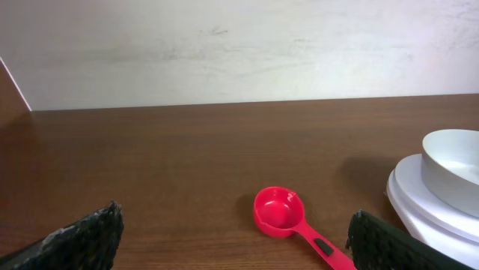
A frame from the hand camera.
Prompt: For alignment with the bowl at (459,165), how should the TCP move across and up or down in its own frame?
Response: Right by 28.3 cm, then down by 9.8 cm

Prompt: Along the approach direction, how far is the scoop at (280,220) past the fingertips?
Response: 15.2 cm

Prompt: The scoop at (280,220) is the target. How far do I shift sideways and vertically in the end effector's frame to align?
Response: Right by 5.0 cm, then down by 15.3 cm

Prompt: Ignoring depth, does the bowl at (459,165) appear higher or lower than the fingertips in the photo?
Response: Higher

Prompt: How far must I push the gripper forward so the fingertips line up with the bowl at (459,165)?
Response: 19.0 cm

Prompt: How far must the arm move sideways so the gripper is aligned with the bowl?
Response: Right by 28.3 cm

